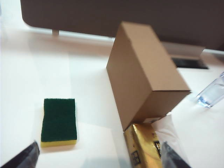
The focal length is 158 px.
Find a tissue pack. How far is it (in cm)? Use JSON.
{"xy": [143, 147], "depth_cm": 33.2}
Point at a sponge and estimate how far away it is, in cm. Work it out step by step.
Position in the image: (58, 121)
Endpoints: (58, 98), (58, 146)
Size in pixels = 146 - 98 = 48 px
Physical size ≈ 10.6 cm
Distance = focal length × physical size / size in pixels = 158 × 10.6 / 48 = 34.9 cm
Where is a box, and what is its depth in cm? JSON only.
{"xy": [145, 73], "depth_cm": 31.4}
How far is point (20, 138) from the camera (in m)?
0.326
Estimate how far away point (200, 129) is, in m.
0.500
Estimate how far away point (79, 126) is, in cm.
38.3
